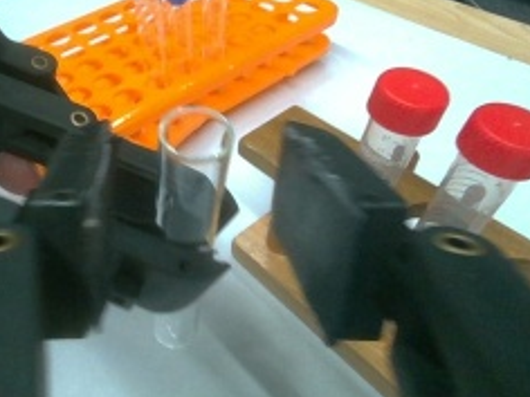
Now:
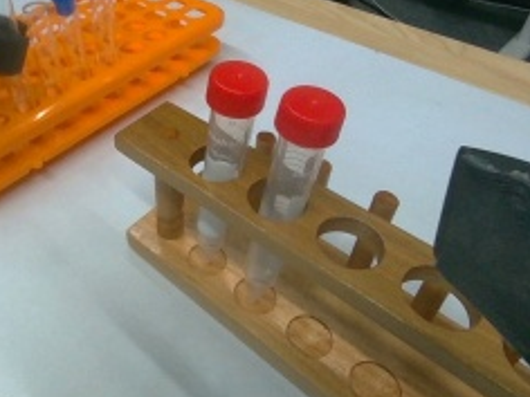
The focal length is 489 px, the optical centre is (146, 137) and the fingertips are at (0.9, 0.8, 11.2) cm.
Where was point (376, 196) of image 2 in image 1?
out of view
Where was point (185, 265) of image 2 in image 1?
[294, 286]
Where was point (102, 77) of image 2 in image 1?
[206, 71]
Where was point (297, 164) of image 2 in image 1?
[460, 190]
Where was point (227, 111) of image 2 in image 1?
[392, 124]
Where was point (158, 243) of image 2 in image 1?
[266, 257]
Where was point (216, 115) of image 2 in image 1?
[375, 128]
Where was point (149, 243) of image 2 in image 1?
[257, 255]
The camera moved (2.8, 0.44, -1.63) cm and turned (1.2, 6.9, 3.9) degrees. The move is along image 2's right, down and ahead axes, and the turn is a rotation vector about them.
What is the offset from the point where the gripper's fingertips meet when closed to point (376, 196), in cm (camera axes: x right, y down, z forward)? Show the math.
In image 1: out of view, so can't triangulate
Estimated depth ≈ 19.9 cm
Right of the camera = (x − centre x) × depth / focal length = (376 − 146) × 19.9 / 489 = 9.4 cm
Down from the camera = (y − centre y) × depth / focal length = (196 − 137) × 19.9 / 489 = 2.4 cm
Offset = (right, down, depth) − fingertips = (9.4, 2.4, 19.9) − (0.9, 0.8, 11.2) = (8.5, 1.6, 8.7) cm
Between the fingers? no
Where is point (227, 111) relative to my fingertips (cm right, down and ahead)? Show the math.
In image 1: (392, 124)
Lens distortion: small
With the camera's turn undone = (392, 124) rotated by (-1.2, -6.9, -3.9) degrees = (321, 121)
Disparity in x = 321 − 227 = 94 px
Pixels from centre = 321 − 146 = 175 px
Depth = (focal length × move right − pixels from centre × move ahead) / disparity = (489 × 2.8 − 175 × (-1.63)) / 94 = (1369.2 − (-285.25)) / 94 = 1654.45 / 94 = 17.6 cm
Right of the camera = (x − centre x) × depth / focal length = (227 − 146) × 17.6 / 489 = 2.9 cm
Down from the camera = (y − centre y) × depth / focal length = (111 − 137) × 17.6 / 489 = -0.9 cm
Offset = (right, down, depth) − fingertips = (2.9, -0.9, 17.6) − (0.9, 0.8, 11.2) = (2.0, -1.7, 6.4) cm
Between the fingers? no
